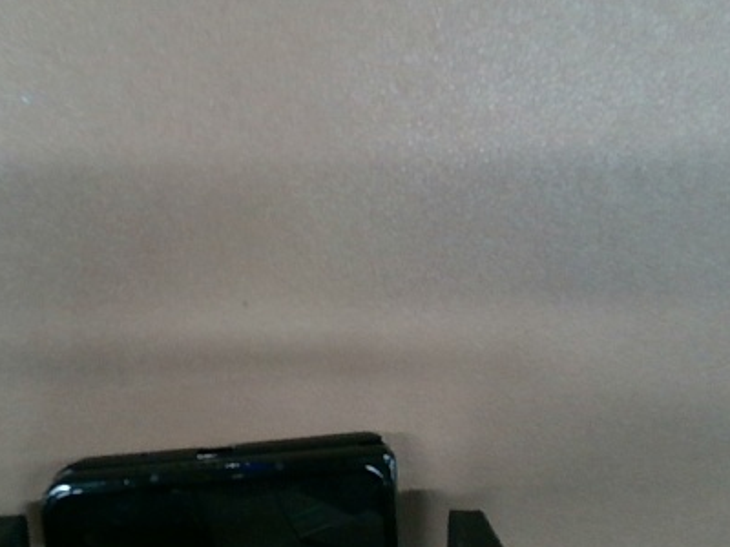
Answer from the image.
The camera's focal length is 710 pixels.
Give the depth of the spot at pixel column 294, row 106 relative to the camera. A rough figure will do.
14 cm.
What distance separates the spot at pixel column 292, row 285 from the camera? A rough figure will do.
14 cm.
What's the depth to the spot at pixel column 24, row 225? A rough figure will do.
13 cm.
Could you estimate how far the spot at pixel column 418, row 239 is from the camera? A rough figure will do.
14 cm.
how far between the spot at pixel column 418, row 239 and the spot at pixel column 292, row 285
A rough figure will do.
3 cm.
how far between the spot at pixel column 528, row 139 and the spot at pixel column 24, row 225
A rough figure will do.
10 cm.
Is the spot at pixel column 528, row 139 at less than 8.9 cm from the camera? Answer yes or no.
No.
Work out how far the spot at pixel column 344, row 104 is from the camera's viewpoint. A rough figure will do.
14 cm.
